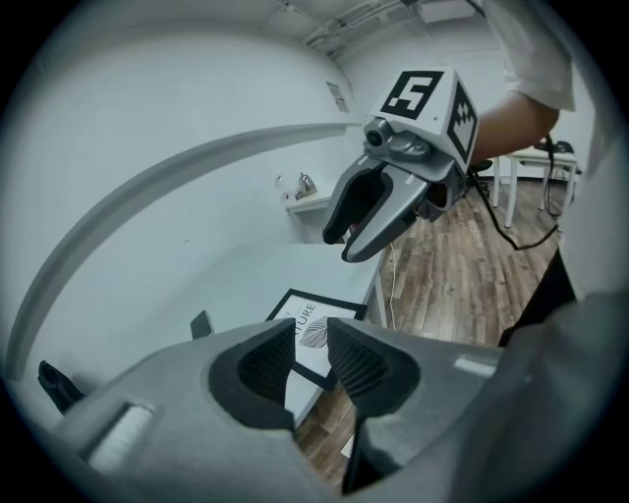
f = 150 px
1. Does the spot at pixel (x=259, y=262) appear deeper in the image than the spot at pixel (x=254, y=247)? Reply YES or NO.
NO
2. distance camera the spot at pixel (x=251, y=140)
1082 mm
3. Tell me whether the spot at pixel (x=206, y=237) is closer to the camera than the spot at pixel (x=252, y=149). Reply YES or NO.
YES
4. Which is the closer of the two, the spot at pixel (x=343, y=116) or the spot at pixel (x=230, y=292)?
the spot at pixel (x=230, y=292)
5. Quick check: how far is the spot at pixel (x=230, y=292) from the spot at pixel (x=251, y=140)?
1285 mm
